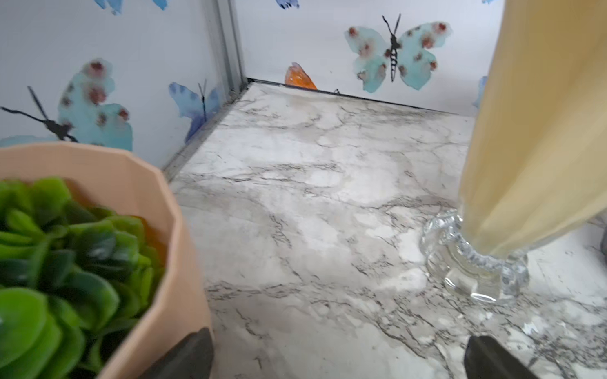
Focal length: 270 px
point (20, 300) camera depth: 3.6 inches
farther one between point (279, 81) and point (423, 258): point (279, 81)
point (347, 360)-point (98, 247) closer to camera: point (98, 247)
camera depth of point (12, 323): 3.5 inches
estimated 3D distance, point (98, 247) to point (382, 262): 7.5 inches
point (382, 262) z-depth: 9.1 inches
point (347, 360) → point (20, 300) length: 6.5 inches
distance point (423, 258) to point (279, 81): 14.8 inches
